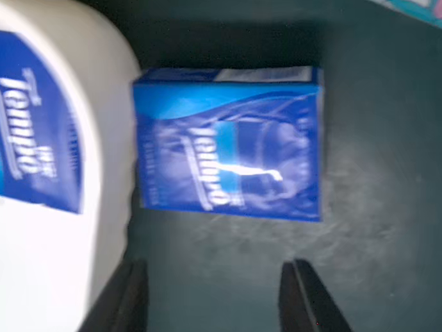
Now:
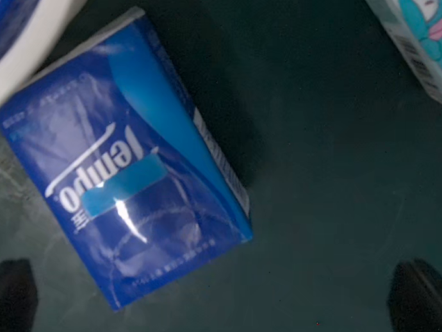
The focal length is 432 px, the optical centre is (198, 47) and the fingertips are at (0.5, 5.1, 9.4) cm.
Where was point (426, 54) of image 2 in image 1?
out of view
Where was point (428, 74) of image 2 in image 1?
out of view
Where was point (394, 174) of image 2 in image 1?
out of view
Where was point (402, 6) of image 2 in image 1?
[400, 8]
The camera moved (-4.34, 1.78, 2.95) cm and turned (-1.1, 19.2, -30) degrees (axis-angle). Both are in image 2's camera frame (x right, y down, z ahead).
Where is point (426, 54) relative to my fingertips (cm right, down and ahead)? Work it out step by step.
In image 1: out of view, so can't triangulate
Depth ≈ 12.8 cm
Right of the camera = (x - centre x) · depth / focal length = (426 - 198) · 12.8 / 432 = 6.8 cm
Down from the camera = (y - centre y) · depth / focal length = (54 - 47) · 12.8 / 432 = 0.2 cm
From the fingertips = (right, down, depth) - fingertips = (6.8, 0.2, 12.8) - (0.5, 5.1, 9.4) = (6.3, -4.9, 3.4) cm
Between the fingers? no
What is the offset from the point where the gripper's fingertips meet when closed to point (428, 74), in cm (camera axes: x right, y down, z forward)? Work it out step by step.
In image 1: out of view, so can't triangulate
Depth ≈ 13.6 cm
Right of the camera = (x - centre x) · depth / focal length = (428 - 198) · 13.6 / 432 = 7.2 cm
Down from the camera = (y - centre y) · depth / focal length = (74 - 47) · 13.6 / 432 = 0.8 cm
From the fingertips = (right, down, depth) - fingertips = (7.2, 0.8, 13.6) - (0.5, 5.1, 9.4) = (6.7, -4.3, 4.2) cm
Between the fingers? no
